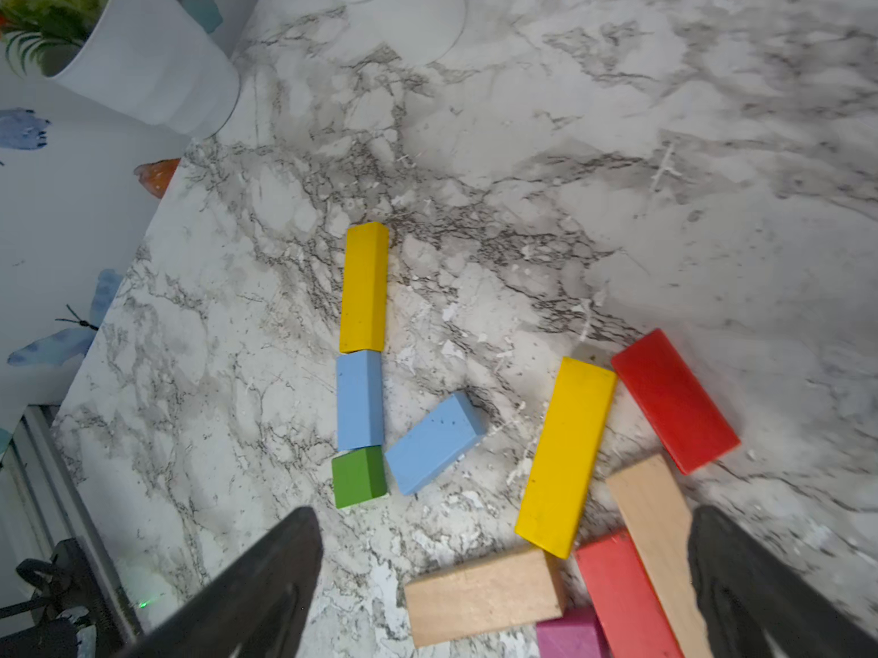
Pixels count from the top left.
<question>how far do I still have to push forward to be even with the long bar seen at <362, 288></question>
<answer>Roughly 0.19m.</answer>
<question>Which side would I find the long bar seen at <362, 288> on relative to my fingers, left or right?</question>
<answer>Left.</answer>
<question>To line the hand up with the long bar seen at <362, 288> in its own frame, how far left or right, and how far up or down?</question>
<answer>Left: 0.10m, down: 0.02m.</answer>
